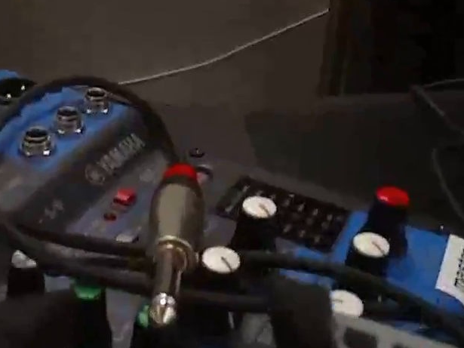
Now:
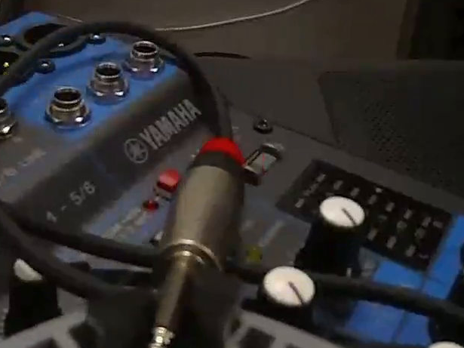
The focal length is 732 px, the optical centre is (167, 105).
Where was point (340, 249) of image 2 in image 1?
[261, 237]
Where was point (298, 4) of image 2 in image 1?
[227, 55]
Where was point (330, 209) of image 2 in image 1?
[250, 206]
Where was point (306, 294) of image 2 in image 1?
[234, 264]
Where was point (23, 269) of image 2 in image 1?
[22, 261]
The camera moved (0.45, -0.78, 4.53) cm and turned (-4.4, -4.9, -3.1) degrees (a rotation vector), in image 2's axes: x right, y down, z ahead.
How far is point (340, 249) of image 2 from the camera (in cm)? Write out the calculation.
In image 1: (261, 237)
Lens distortion: small
Corrected for the turn = (261, 237) rotated by (4.4, 4.9, 3.1) degrees = (318, 188)
Shift in y = 188 − 249 = -61 px
Pixels from centre = 188 − 105 = 83 px
Depth = (focal length × move down − pixels from centre × move ahead) ÷ shift = (732 × (-0.78) − 83 × 4.53) ÷ (-61) = (-570.96 − 375.99) ÷ (-61) = -946.95 ÷ (-61) = 15.5 cm
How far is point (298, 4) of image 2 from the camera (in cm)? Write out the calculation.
In image 1: (227, 55)
Lens distortion: small
Corrected for the turn = (227, 55) rotated by (4.4, 4.9, 3.1) degrees = (296, 2)
Shift in x = 296 − 298 = -2 px, too small to triangulate
Depth ≈ 116.7 cm
